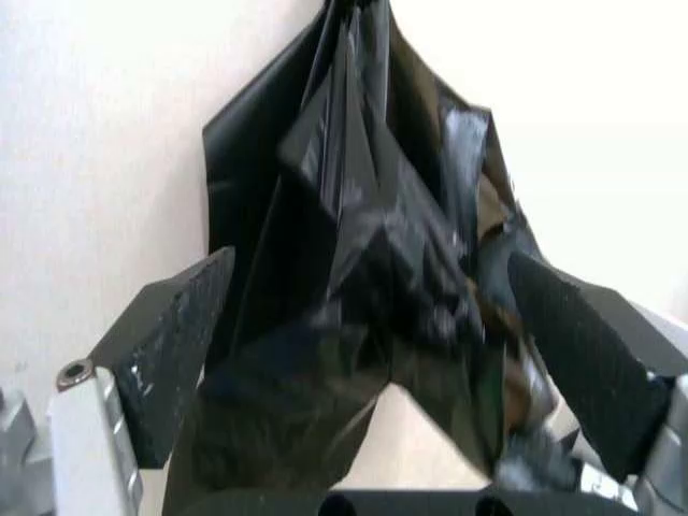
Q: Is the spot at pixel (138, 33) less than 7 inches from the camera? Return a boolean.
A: False
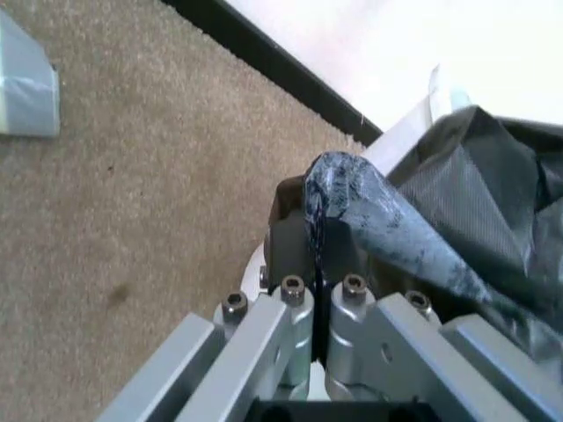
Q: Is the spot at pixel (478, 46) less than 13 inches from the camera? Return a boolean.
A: False
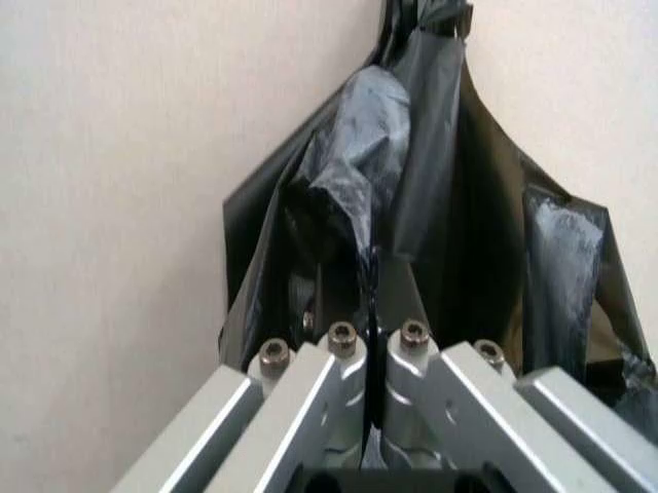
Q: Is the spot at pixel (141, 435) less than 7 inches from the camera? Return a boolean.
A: False
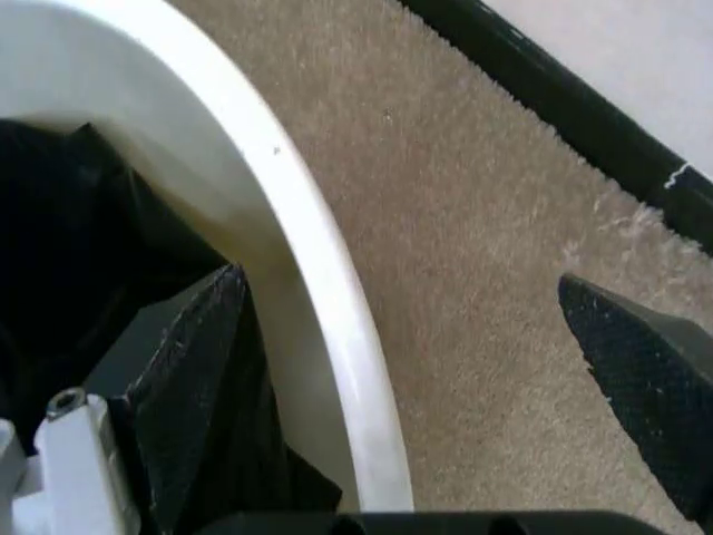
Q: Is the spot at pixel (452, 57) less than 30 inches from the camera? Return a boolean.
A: True
